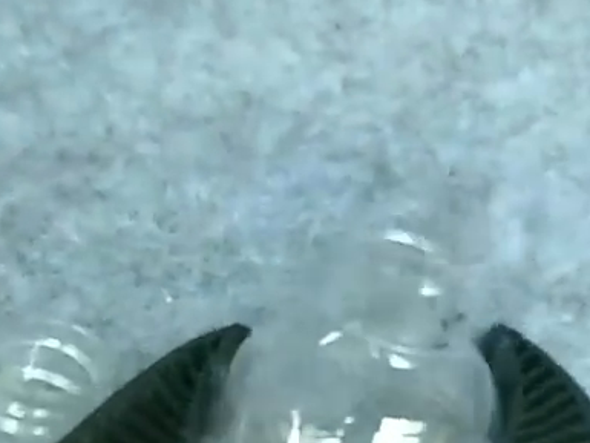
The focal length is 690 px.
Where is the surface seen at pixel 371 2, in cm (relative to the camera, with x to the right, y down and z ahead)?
(1.1, -3.1, 9.6)

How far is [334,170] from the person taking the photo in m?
0.106

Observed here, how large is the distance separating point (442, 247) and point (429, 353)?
0.059 feet

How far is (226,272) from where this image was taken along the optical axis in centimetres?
11.5

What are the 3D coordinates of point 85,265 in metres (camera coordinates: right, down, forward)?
(-0.035, 0.007, 0.115)

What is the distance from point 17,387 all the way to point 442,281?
0.255ft

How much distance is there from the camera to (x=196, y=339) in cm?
11.8

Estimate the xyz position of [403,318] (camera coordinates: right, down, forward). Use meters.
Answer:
(0.018, 0.016, 0.115)

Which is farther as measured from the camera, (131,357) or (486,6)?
(131,357)

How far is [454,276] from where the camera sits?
0.113 meters

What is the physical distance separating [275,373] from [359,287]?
0.020 metres

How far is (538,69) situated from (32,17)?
0.239 feet

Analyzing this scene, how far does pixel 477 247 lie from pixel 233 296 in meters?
0.041

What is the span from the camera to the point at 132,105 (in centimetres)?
10.4

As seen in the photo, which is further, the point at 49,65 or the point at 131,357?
the point at 131,357

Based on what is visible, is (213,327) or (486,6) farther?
(213,327)

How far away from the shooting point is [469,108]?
0.101 metres

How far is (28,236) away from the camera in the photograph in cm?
11.4

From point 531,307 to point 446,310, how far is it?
0.014 metres

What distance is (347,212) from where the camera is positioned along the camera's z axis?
109mm

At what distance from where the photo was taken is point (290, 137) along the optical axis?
0.105 m
